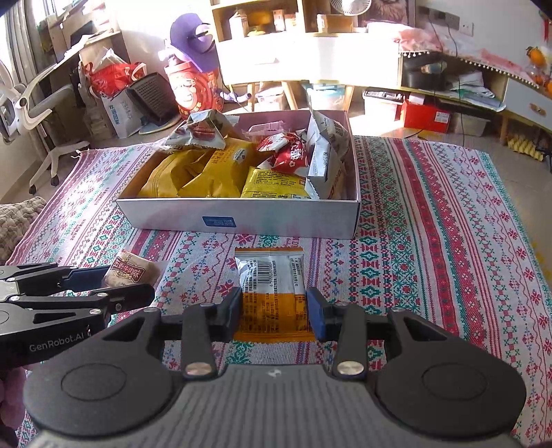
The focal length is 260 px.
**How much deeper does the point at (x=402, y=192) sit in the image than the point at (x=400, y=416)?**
roughly 22.9 cm

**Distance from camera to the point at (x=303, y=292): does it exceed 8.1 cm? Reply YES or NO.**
YES

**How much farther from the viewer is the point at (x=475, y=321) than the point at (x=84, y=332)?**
roughly 5.9 cm

